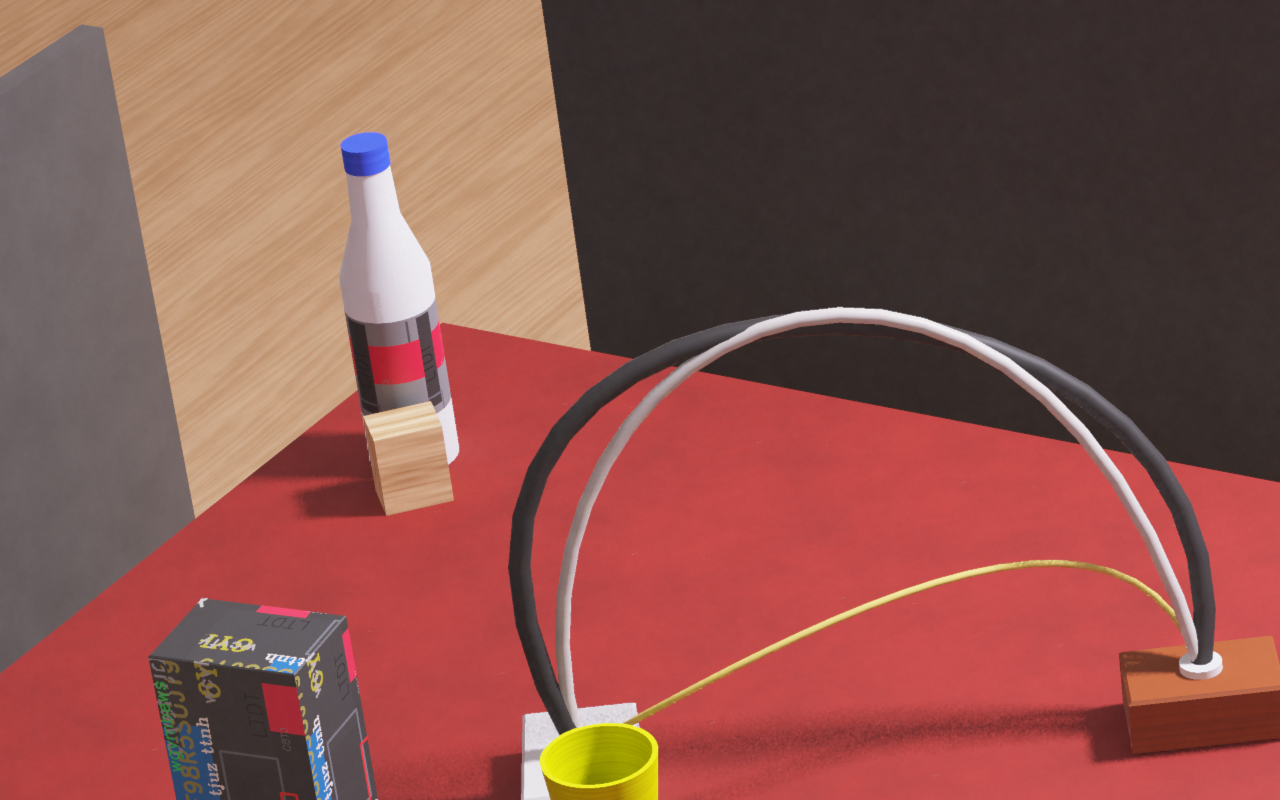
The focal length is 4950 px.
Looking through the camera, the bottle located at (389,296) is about 3.20 m away.
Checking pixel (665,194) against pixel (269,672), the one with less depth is pixel (269,672).
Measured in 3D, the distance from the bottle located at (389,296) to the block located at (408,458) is 0.11 m.
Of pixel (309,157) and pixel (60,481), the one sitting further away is pixel (309,157).
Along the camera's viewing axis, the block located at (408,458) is 3.21 m out.
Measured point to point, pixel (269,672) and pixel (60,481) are 0.90 m apart.
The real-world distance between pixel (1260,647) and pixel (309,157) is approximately 2.76 m.
